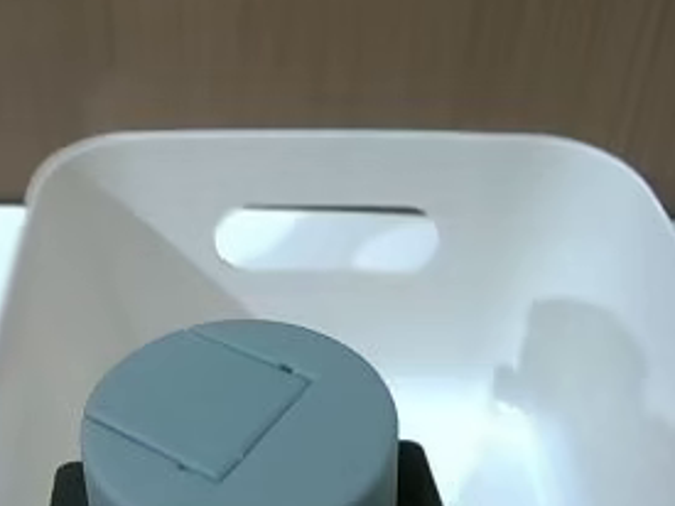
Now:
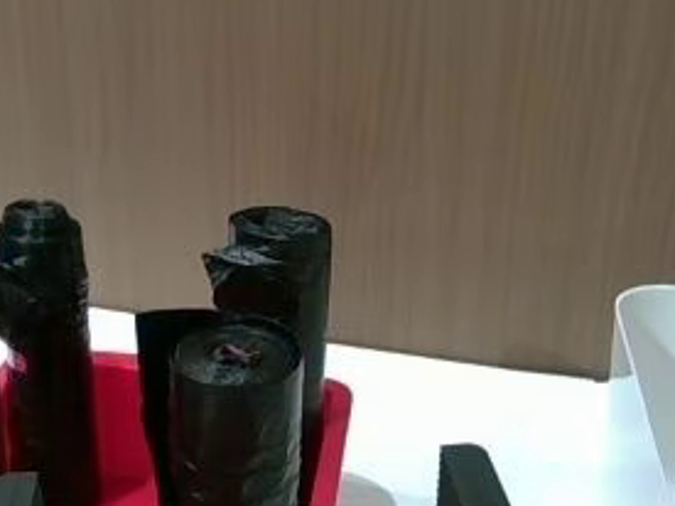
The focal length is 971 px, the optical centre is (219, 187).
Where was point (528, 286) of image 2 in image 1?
[35, 104]
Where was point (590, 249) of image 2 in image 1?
[101, 51]
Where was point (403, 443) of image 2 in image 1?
out of view
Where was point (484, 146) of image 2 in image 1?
out of view
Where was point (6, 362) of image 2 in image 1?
out of view
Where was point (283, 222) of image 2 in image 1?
out of view
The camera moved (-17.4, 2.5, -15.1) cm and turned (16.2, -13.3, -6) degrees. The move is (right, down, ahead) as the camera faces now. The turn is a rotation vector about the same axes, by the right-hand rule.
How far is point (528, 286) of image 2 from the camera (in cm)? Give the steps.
In image 1: (35, 104)
Lens distortion: small
With the camera's turn undone = (35, 104) rotated by (-16.2, 13.3, 6) degrees = (258, 374)
Parallax in x = 258 - 528 = -270 px
Pixels from centre = 258 - 219 = 39 px
Depth = (focal length * move right - pixels from centre * move ahead) / parallax = (971 * (-17.4) - 39 * (-15.1)) / (-270) = (-16895.4 - (-588.9)) / (-270) = -16306.5 / (-270) = 60.4 cm
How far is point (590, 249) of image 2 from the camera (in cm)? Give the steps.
In image 1: (101, 51)
Lens distortion: small
With the camera's turn undone = (101, 51) rotated by (-16.2, 13.3, 6) degrees = (329, 328)
Parallax in x = 329 - 590 = -261 px
Pixels from centre = 329 - 219 = 110 px
Depth = (focal length * move right - pixels from centre * move ahead) / parallax = (971 * (-17.4) - 110 * (-15.1)) / (-261) = (-16895.4 - (-1661)) / (-261) = -15234.4 / (-261) = 58.4 cm
